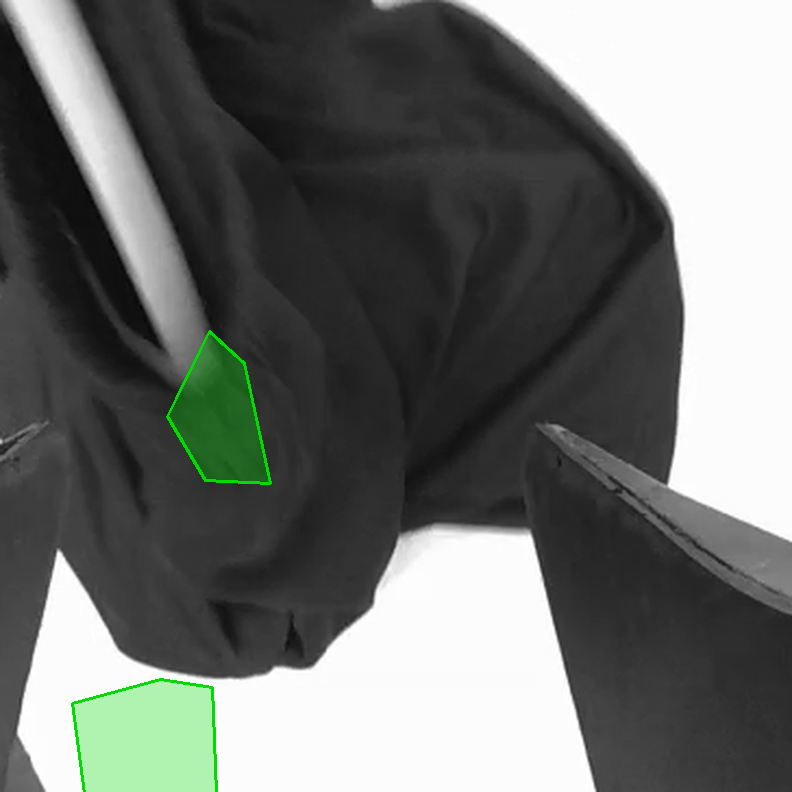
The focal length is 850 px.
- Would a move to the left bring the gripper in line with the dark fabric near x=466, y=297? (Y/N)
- N
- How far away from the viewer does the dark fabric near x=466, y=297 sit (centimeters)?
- 32.4 cm
